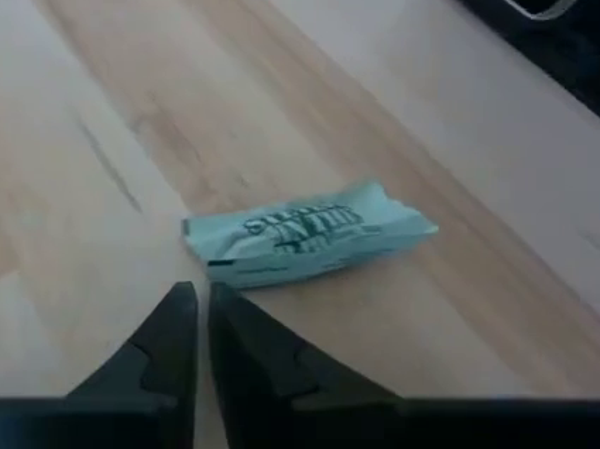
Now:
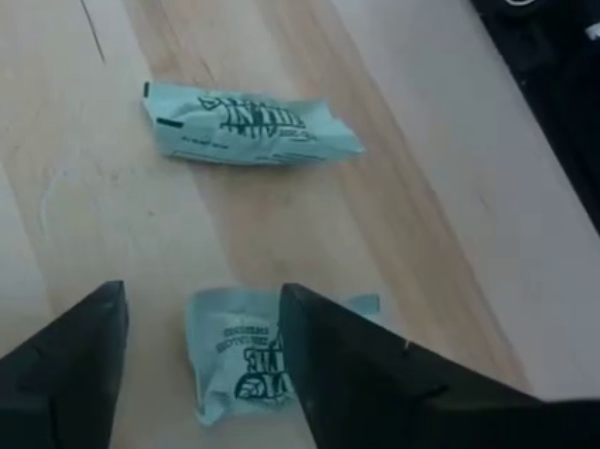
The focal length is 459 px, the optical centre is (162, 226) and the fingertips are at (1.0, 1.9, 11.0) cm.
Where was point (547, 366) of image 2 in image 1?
out of view
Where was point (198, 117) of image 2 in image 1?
[248, 246]
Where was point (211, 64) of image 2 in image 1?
[245, 176]
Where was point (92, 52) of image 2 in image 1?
[122, 203]
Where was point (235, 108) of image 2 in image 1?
[283, 224]
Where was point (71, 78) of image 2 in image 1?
[108, 234]
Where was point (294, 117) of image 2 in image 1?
[348, 213]
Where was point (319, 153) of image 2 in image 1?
[388, 244]
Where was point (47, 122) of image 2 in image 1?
[95, 286]
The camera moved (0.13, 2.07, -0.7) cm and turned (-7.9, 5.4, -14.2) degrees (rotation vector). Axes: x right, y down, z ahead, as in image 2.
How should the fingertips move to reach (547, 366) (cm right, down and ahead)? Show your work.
Same point in image 1: out of view, so can't triangulate
Depth ≈ 14.3 cm
Right of the camera ≈ 12.2 cm
Down from the camera ≈ 4.4 cm
Offset = (right, down, depth) - fingertips = (12.2, 4.4, 14.3) - (1.0, 1.9, 11.0) = (11.2, 2.5, 3.3) cm
Would closing now pinch that exact spot? no
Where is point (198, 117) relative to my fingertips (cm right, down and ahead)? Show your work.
Same point in image 1: (248, 246)
Lens distortion: small
Without the rotation = (248, 246) rotated by (7.9, -5.4, 14.2) degrees = (205, 198)
Shift in y = 198 - 117 = 81 px
Pixels from centre = 198 - 226 = -28 px
Depth = (focal length × move down - pixels from centre × move ahead) / shift = (459 × 2.07 - (-28) × (-0.7)) / 81 = (950.13 - 19.6) / 81 = 930.53 / 81 = 11.5 cm
Right of the camera = (x - centre x) × depth / focal length = (198 - 162) × 11.5 / 459 = 0.9 cm
Down from the camera = (y - centre y) × depth / focal length = (117 - 226) × 11.5 / 459 = -2.7 cm
Offset = (right, down, depth) - fingertips = (0.9, -2.7, 11.5) - (1.0, 1.9, 11.0) = (-0.1, -4.6, 0.5) cm
Would closing now pinch that exact spot? no
